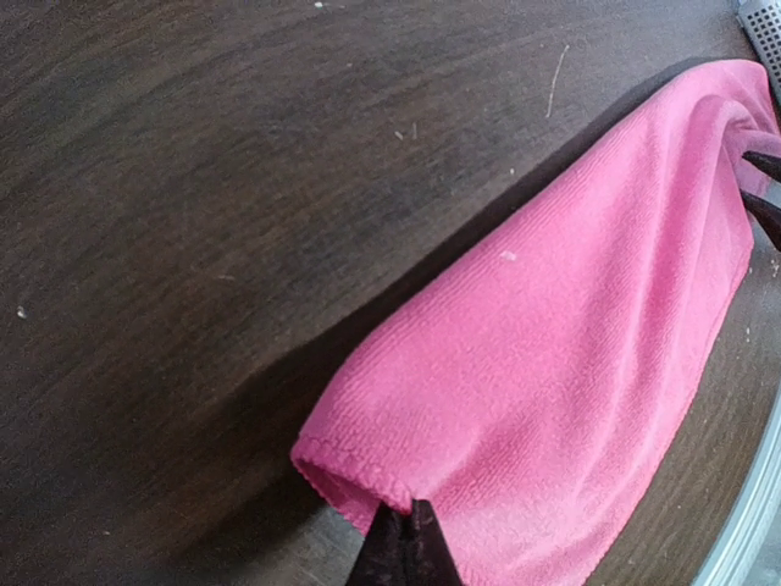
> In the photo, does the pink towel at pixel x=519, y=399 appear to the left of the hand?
no
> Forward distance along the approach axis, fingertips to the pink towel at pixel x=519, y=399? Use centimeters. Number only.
4
